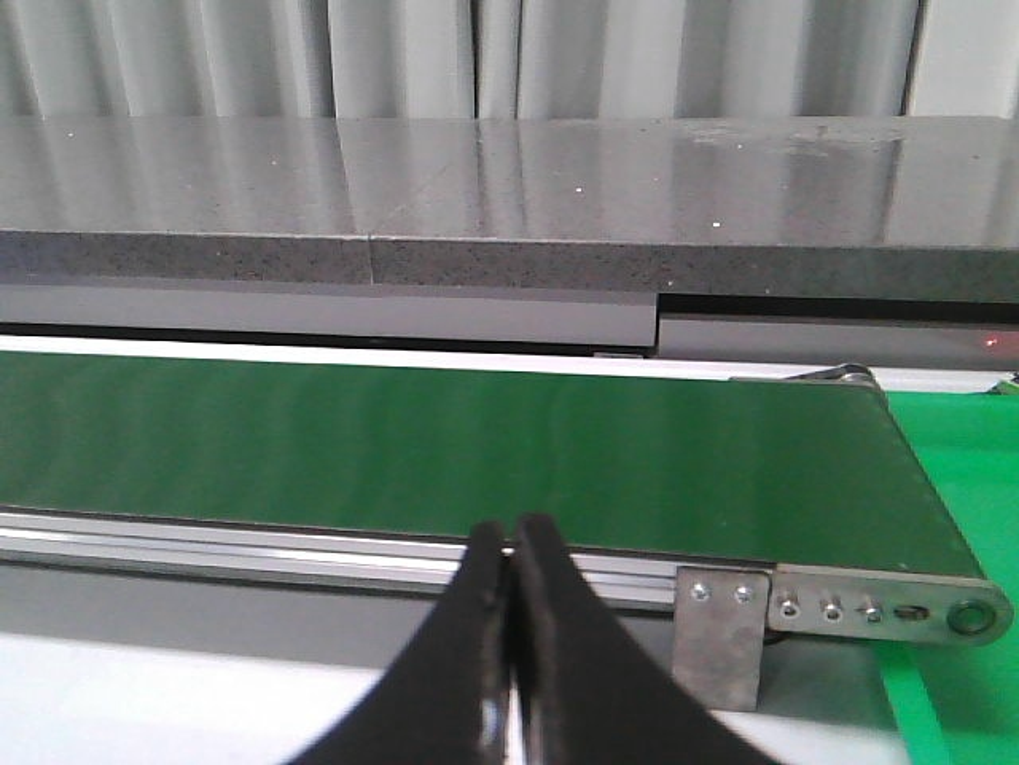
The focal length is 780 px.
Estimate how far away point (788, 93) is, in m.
1.12
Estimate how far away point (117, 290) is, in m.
0.66
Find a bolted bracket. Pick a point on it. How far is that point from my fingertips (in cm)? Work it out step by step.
Where the fingertips would meet: at (524, 579), depth ≈ 11.7 cm
Bolted bracket: at (720, 601), depth ≈ 29.7 cm
Forward = object depth - fingertip depth = 29.7 - 11.7 = 18.0 cm
Right of the fingertips ≈ 7.8 cm
Down from the fingertips ≈ 5.7 cm
Straight-line distance = √(forward² + right² + down²) = √(18.0² + 7.8² + 5.7²) = 20.4 cm
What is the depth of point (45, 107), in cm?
127.1
